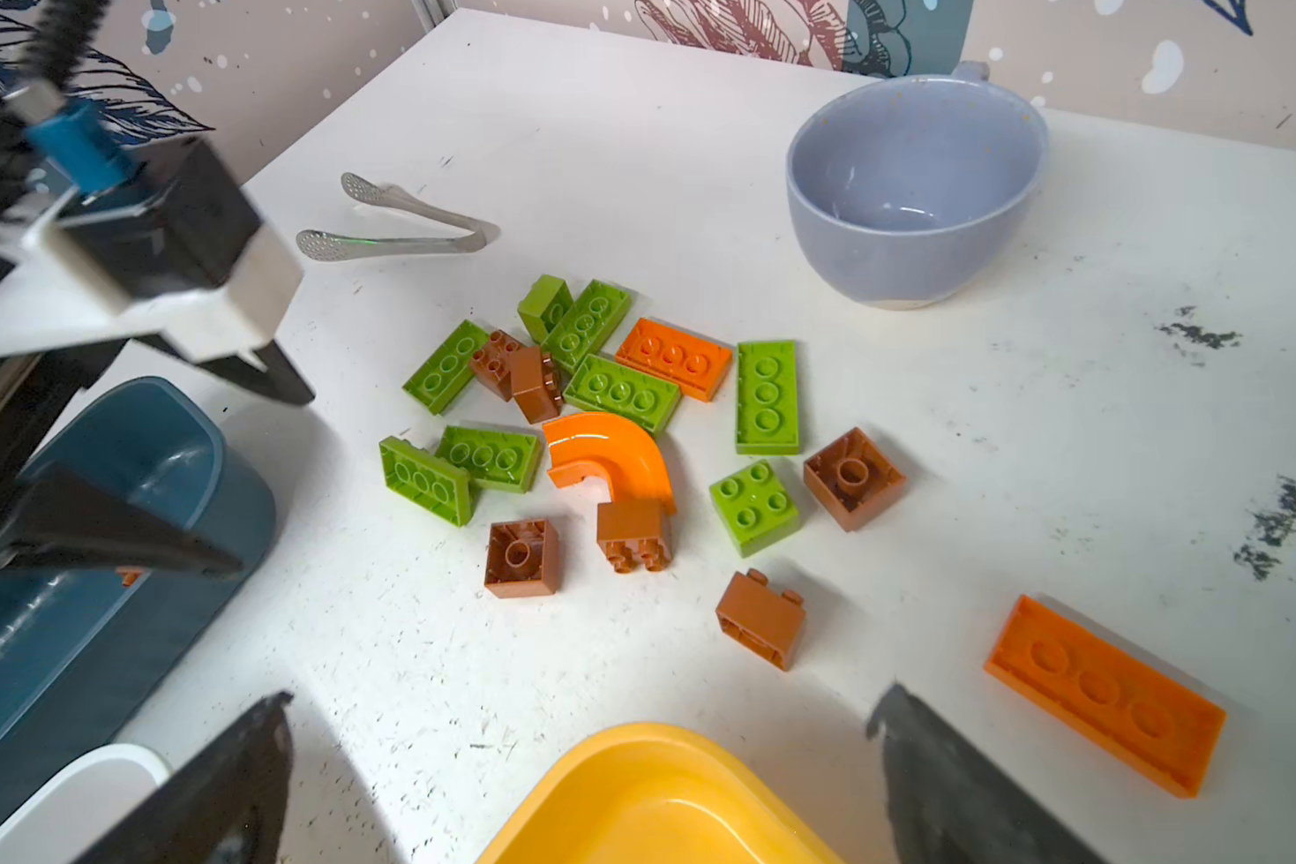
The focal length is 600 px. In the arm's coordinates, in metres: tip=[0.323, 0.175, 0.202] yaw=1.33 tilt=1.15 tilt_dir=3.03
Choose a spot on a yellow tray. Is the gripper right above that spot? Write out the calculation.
Yellow tray: pixel (647, 833)
Where the gripper would land: (708, 816)
Error right in the picture ≈ -0.025 m
Error up in the picture ≈ -0.005 m
Picture right, in the arm's axes = (cos(yaw), sin(yaw)) = (cos(1.33), sin(1.33)) = (0.238, 0.971)
Picture up, in the arm's axes = (-sin(yaw), cos(yaw)) = (-0.971, 0.238)
Move = error right · picture right + error up · picture up = -0.025 · (0.238, 0.971) + (-0.005) · (-0.971, 0.238) = (-0.001, -0.025) m
Goal = tip + move = (0.323, 0.175) + (-0.001, -0.025) = (0.322, 0.150) m
Length of the move = √((-0.001)² + (-0.025)²) = 0.025 m
Lined up (within 0.02 m)? 0.025 ≥ 0.02, so no
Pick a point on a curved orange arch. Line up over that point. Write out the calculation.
Curved orange arch: pixel (600, 444)
Where the gripper would land: (708, 816)
Error right in the picture ≈ -0.038 m
Error up in the picture ≈ 0.163 m
Picture right, in the arm's axes = (cos(yaw), sin(yaw)) = (cos(1.33), sin(1.33)) = (0.238, 0.971)
Picture up, in the arm's axes = (-sin(yaw), cos(yaw)) = (-0.971, 0.238)
Move = error right · picture right + error up · picture up = -0.038 · (0.238, 0.971) + 0.163 · (-0.971, 0.238) = (-0.167, 0.002) m
Goal = tip + move = (0.323, 0.175) + (-0.167, 0.002) = (0.156, 0.177) m
Length of the move = √((-0.167)² + 0.002²) = 0.167 m
Lined up before moving (within 0.02 m)? 0.167 ≥ 0.02, so no
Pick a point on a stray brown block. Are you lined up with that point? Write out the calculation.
Stray brown block: pixel (759, 617)
Where the gripper would land: (708, 816)
Error right in the picture ≈ 0.032 m
Error up in the picture ≈ 0.061 m
Picture right, in the arm's axes = (cos(yaw), sin(yaw)) = (cos(1.33), sin(1.33)) = (0.238, 0.971)
Picture up, in the arm's axes = (-sin(yaw), cos(yaw)) = (-0.971, 0.238)
Move = error right · picture right + error up · picture up = 0.032 · (0.238, 0.971) + 0.061 · (-0.971, 0.238) = (-0.052, 0.046) m
Goal = tip + move = (0.323, 0.175) + (-0.052, 0.046) = (0.271, 0.221) m
Length of the move = √((-0.052)² + 0.046²) = 0.069 m
Lined up (within 0.02 m)? 0.069 ≥ 0.02, so no
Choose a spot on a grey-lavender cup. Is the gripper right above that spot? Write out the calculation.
Grey-lavender cup: pixel (917, 161)
Where the gripper would land: (708, 816)
Error right in the picture ≈ 0.162 m
Error up in the picture ≈ 0.287 m
Picture right, in the arm's axes = (cos(yaw), sin(yaw)) = (cos(1.33), sin(1.33)) = (0.238, 0.971)
Picture up, in the arm's axes = (-sin(yaw), cos(yaw)) = (-0.971, 0.238)
Move = error right · picture right + error up · picture up = 0.162 · (0.238, 0.971) + 0.287 · (-0.971, 0.238) = (-0.240, 0.226) m
Goal = tip + move = (0.323, 0.175) + (-0.240, 0.226) = (0.083, 0.401) m
Length of the move = √((-0.240)² + 0.226²) = 0.330 m
Lined up (within 0.02 m)? 0.330 ≥ 0.02, so no
